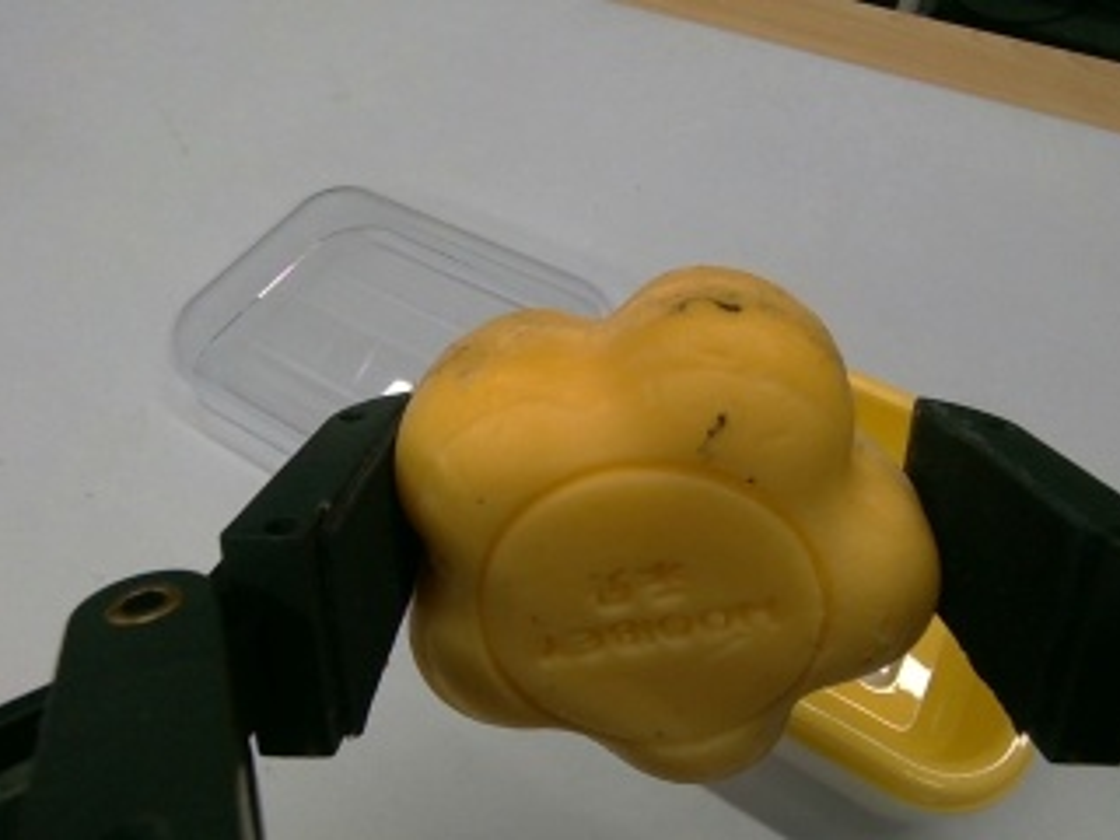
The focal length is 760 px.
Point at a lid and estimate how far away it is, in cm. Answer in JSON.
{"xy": [365, 316], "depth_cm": 26.7}
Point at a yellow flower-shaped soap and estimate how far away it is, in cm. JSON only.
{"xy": [663, 526], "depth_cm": 7.2}
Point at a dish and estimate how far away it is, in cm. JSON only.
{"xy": [908, 736], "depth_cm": 17.0}
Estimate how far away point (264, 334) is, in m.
0.26
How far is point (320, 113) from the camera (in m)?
0.33
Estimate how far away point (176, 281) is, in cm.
27.9
